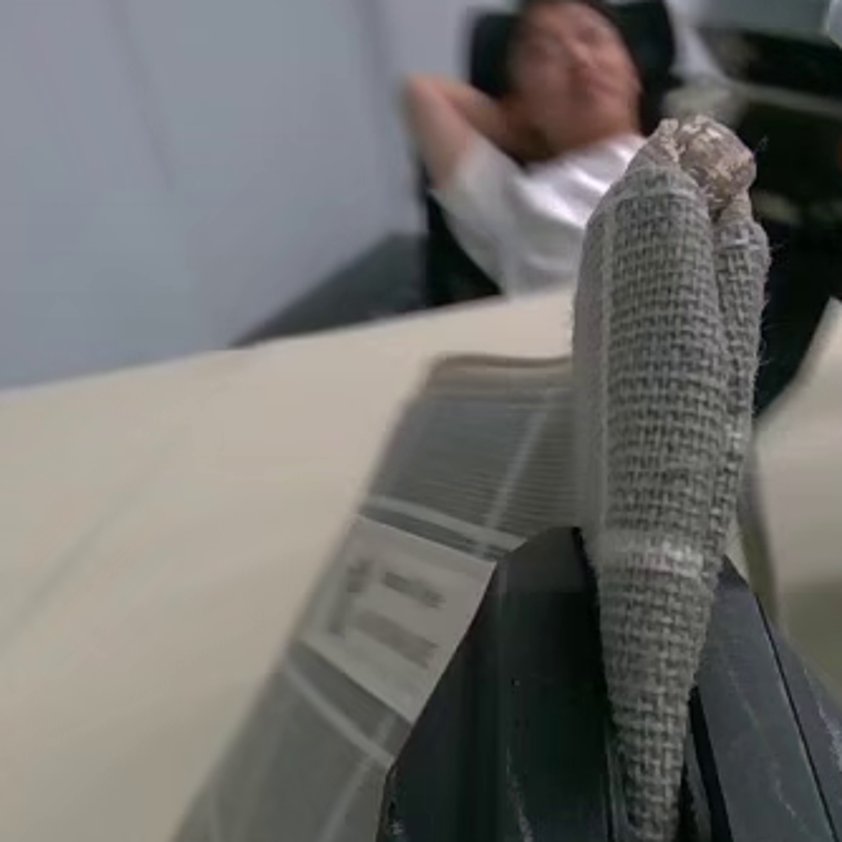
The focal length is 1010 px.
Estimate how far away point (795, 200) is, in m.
0.250
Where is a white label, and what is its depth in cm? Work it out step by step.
Pixel: (397, 603)
Opposite edges: (358, 681), (428, 541)
Span in the image = √((428 − 358)² + (681 − 541)²) = 157 px
True span ≈ 2.9 cm
Distance = focal length × true span ÷ span in the image = 1010 × 2.9 ÷ 157 = 18.7 cm
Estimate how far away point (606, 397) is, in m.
0.078
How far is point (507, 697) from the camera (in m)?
0.066
